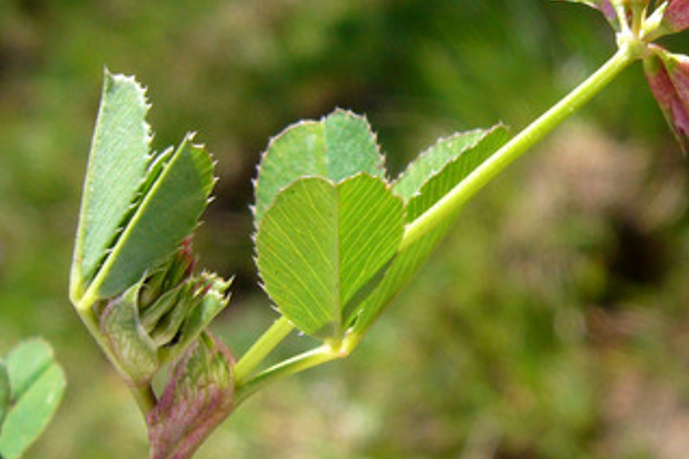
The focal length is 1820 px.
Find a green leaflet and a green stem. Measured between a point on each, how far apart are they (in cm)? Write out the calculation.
Green leaflet: at (133, 198), depth ≈ 10.0 cm
Green stem: at (432, 221), depth ≈ 9.7 cm
Difference across the image ≈ 1.6 cm
Depth difference = 10.0 - 9.7 = 0.3 cm
Straight-line distance = √(difference across the image² + depth difference²) = √(1.6² + 0.3²) = 1.6 cm
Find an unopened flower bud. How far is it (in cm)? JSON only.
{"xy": [161, 315], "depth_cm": 9.7}
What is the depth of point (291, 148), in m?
0.114
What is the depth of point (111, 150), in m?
0.105
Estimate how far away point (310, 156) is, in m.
0.116
